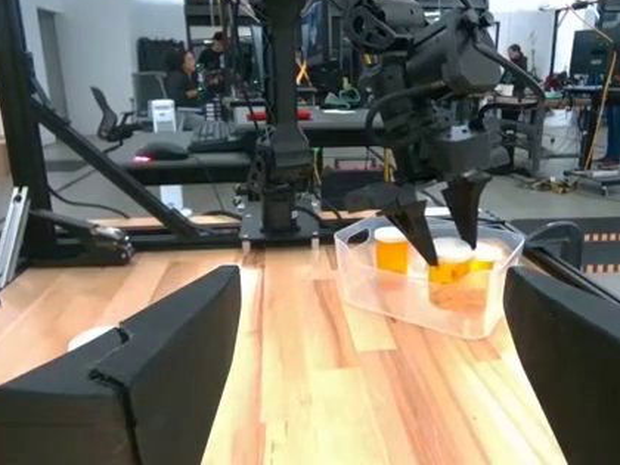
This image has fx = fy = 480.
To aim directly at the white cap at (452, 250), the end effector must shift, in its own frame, down.
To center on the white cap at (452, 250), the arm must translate right.
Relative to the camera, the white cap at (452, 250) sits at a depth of 20.6 in.
